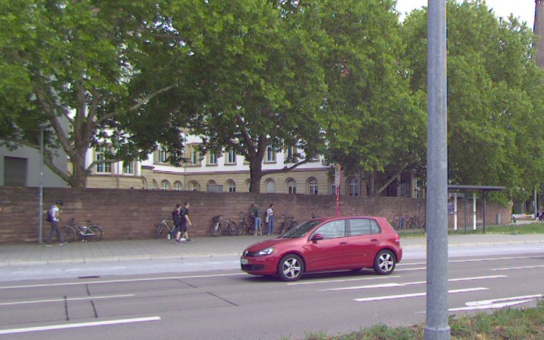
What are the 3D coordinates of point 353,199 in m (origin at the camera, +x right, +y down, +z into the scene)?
(5.31, 1.84, 34.81)

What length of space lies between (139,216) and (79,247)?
6.22 metres

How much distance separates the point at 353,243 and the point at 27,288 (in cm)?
708

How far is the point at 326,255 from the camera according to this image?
12.9 m

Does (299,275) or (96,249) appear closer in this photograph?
(299,275)

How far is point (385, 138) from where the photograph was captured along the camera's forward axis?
29.9 metres

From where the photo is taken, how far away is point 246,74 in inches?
821

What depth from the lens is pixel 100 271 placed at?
15329 millimetres

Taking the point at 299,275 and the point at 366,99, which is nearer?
the point at 299,275

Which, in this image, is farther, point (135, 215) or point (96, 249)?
point (135, 215)

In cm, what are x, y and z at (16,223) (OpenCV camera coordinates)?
(-989, 205, 2305)

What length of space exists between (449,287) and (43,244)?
16.1 m

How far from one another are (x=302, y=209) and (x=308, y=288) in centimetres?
2146

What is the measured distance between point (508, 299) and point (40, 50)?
51.6 feet

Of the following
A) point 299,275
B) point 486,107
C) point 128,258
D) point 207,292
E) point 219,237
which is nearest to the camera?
point 207,292

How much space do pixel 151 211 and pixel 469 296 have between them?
19.8 metres

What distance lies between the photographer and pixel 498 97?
3763 cm

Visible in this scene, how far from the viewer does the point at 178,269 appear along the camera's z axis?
15.1 metres

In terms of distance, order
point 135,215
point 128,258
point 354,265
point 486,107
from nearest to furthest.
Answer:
point 354,265
point 128,258
point 135,215
point 486,107

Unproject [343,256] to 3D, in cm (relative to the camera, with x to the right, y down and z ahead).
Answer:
(175, 203, 1306)

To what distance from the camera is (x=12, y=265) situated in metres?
16.6

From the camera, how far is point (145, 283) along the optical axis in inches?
478

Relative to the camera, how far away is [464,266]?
13.7 metres
